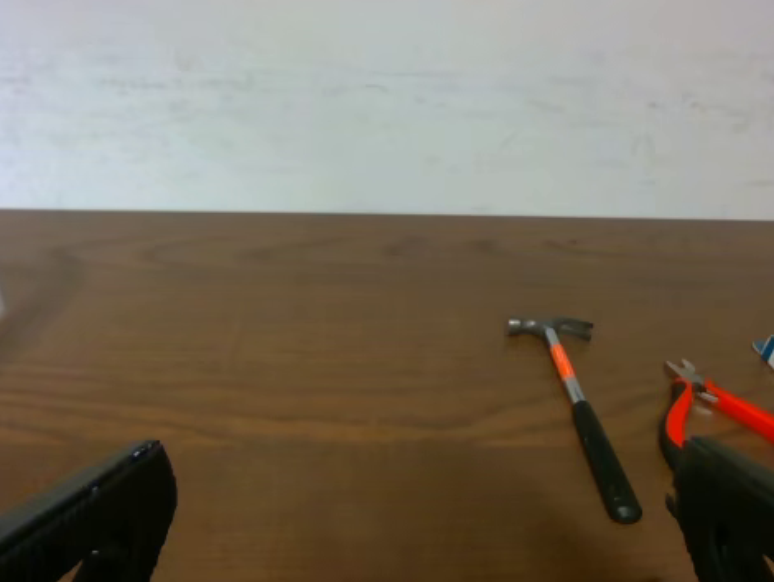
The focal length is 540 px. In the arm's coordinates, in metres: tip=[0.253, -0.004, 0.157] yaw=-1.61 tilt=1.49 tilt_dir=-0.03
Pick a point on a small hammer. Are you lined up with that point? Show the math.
Small hammer: at (610, 477)
Spot straight below the gripper: below the picture
Gap right in the picture ≈ 0.107 m
Gap up in the picture ≈ 0.140 m
Picture right, in the arm's axes = (cos(yaw), sin(yaw)) = (cos(-1.61), sin(-1.61)) = (-0.039, -0.999)
Picture up, in the arm's axes = (-sin(yaw), cos(yaw)) = (0.999, -0.039)
Move = gap right × picture right + gap up × picture up = 0.107 × (-0.039, -0.999) + 0.140 × (0.999, -0.039) = (0.136, -0.112) m
New position = tip + move = (0.253, -0.004) + (0.136, -0.112) = (0.389, -0.116) m
Length of the move = √(0.136² + (-0.112)²) = 0.176 m
Lined up (within 0.02 m)? 0.176 ≥ 0.02, so no
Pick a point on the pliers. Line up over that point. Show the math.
Pliers: at (690, 386)
Spot straight below the gripper: below the picture
Gap right in the picture ≈ 0.183 m
Gap up in the picture ≈ 0.214 m
Picture right, in the arm's axes = (cos(yaw), sin(yaw)) = (cos(-1.61), sin(-1.61)) = (-0.039, -0.999)
Picture up, in the arm's axes = (-sin(yaw), cos(yaw)) = (0.999, -0.039)
Move = gap right × picture right + gap up × picture up = 0.183 × (-0.039, -0.999) + 0.214 × (0.999, -0.039) = (0.207, -0.191) m
New position = tip + move = (0.253, -0.004) + (0.207, -0.191) = (0.460, -0.195) m
Length of the move = √(0.207² + (-0.191)²) = 0.282 m
Lined up before the move (within 0.02 m)? 0.282 ≥ 0.02, so no
